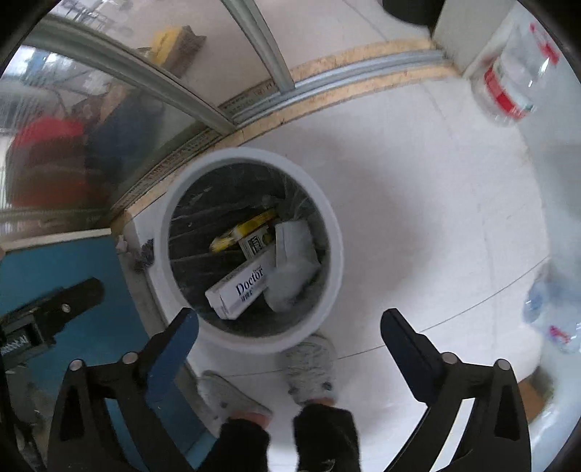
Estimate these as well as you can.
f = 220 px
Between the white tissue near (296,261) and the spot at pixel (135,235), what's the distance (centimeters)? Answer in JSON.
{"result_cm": 57.6}

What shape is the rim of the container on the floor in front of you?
Round

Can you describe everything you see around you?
I'm looking down at a white-rimmed bin with a dark liner, holding a few small cartons and something pale and crumpled. It stands on a light tiled floor next to glass panels in metal frames, with clear plastic containers along the right side. A person's feet in grey shoes are visible near the bottom, along with my black gripper parts.

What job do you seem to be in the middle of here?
Putting trash in a bin

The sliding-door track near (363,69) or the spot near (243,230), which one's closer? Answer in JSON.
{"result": "spot near (243,230)"}

